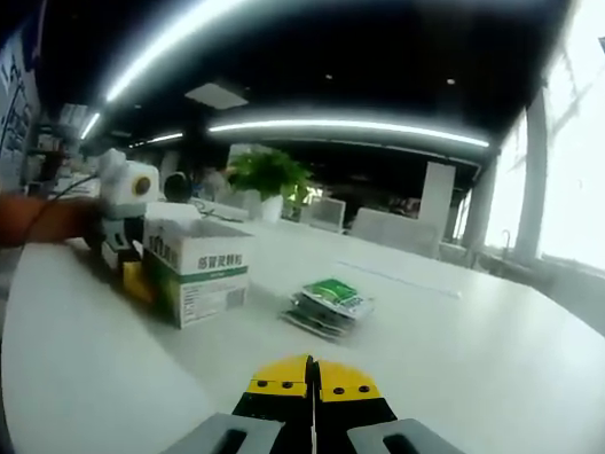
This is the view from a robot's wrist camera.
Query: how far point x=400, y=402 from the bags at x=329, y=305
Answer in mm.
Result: About 109 millimeters apart.
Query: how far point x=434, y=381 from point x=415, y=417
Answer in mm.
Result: About 52 millimeters apart.
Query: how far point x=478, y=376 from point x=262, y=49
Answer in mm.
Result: About 3292 millimeters apart.
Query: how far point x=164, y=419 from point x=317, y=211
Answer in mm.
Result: About 2924 millimeters apart.
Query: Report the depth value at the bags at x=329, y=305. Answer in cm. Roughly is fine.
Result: Depth: 21 centimeters.
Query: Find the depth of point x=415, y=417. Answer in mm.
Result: 103 millimeters or so.
